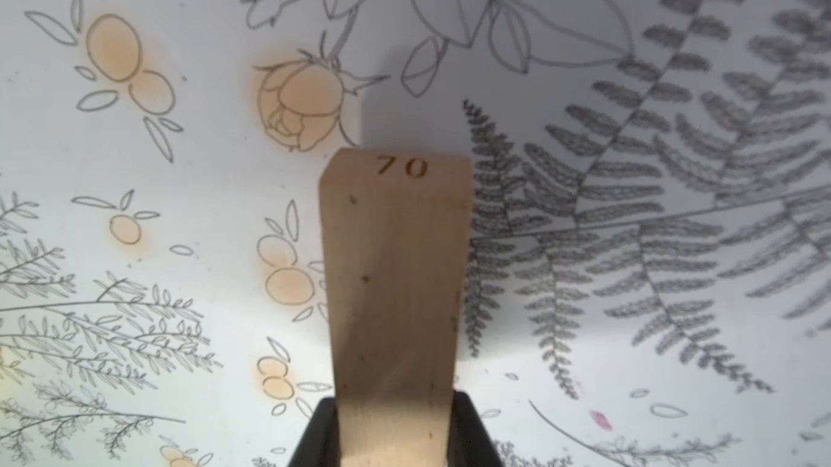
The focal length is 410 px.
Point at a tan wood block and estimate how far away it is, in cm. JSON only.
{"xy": [416, 269], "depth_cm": 7.3}
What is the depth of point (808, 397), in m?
0.10
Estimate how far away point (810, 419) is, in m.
0.10
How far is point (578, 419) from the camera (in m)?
0.11
